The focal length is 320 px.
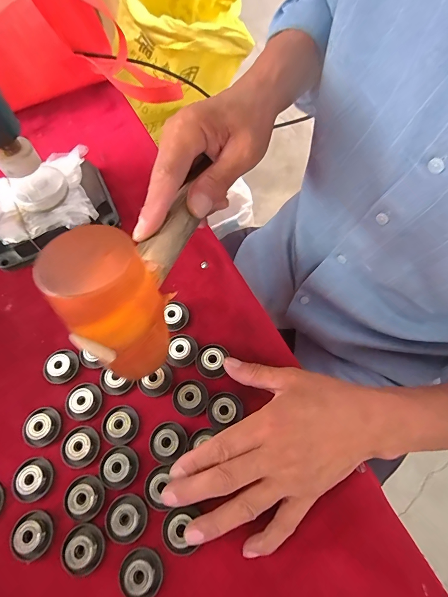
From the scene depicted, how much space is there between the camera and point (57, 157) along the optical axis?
0.404m

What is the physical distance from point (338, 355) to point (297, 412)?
0.191 meters

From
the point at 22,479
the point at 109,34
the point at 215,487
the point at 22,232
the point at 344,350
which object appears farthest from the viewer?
the point at 109,34

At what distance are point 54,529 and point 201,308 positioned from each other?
22.6cm

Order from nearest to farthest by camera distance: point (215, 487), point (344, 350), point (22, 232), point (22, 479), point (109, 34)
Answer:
point (215, 487), point (22, 479), point (22, 232), point (344, 350), point (109, 34)

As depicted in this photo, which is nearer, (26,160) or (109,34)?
(26,160)

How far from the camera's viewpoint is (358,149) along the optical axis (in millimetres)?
291

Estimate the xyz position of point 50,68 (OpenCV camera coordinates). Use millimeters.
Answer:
(-235, -311, 432)

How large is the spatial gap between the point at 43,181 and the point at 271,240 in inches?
13.00

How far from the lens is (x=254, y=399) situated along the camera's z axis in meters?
0.288

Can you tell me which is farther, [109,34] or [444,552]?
[444,552]

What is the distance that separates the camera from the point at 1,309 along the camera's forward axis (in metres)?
0.348

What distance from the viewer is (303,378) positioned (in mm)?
277

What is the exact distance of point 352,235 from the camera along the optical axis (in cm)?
33.1

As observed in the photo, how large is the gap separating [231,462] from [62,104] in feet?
1.823

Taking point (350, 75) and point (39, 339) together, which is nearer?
point (350, 75)

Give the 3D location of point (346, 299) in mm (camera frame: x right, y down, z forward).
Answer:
(147, 1, 382)

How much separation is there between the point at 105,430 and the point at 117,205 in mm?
264

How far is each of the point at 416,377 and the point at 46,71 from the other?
2.054 feet

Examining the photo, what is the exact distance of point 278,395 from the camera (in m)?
0.280

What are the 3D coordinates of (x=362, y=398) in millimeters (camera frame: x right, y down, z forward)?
(112, 81, 258)

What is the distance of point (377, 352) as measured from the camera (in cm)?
39.2

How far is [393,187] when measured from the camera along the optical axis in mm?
265
